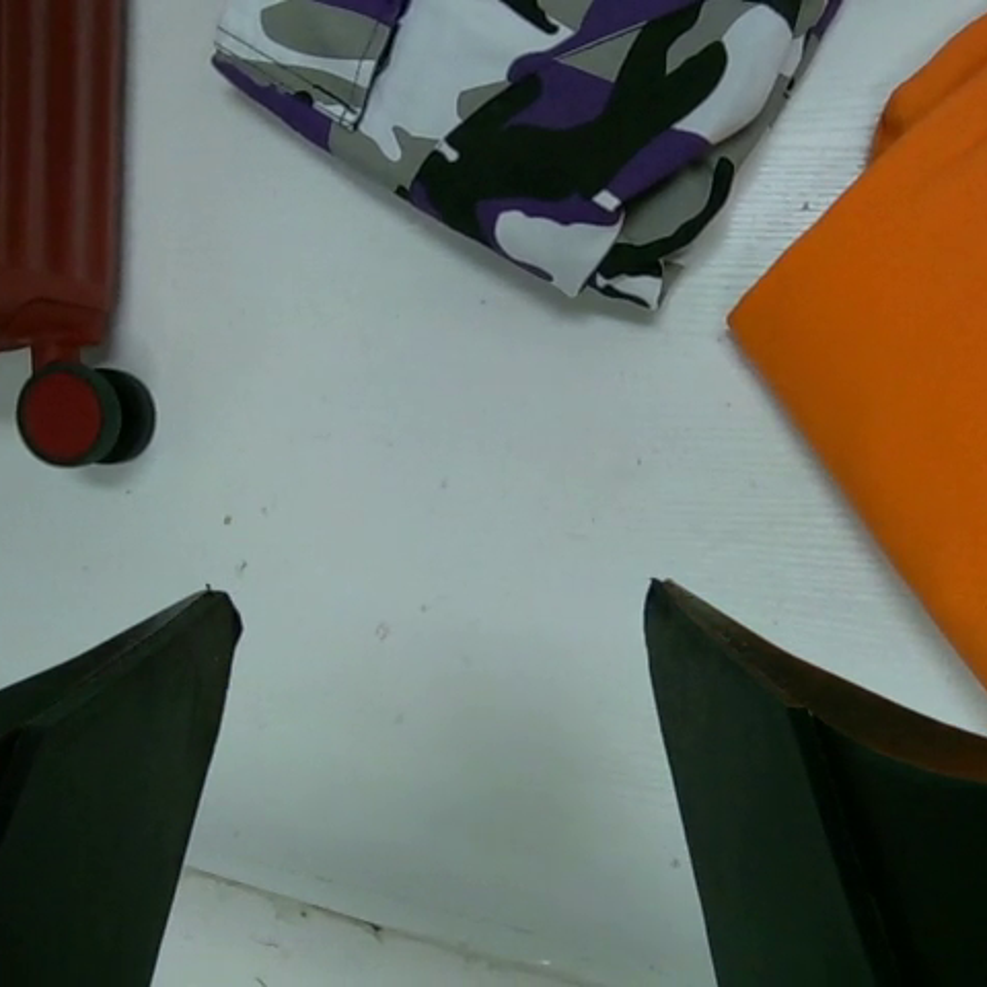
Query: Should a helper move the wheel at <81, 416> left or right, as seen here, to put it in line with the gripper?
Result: right
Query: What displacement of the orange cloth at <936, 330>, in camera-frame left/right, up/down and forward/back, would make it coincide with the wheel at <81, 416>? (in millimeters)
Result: left 374 millimeters, down 20 millimeters, forward 117 millimeters
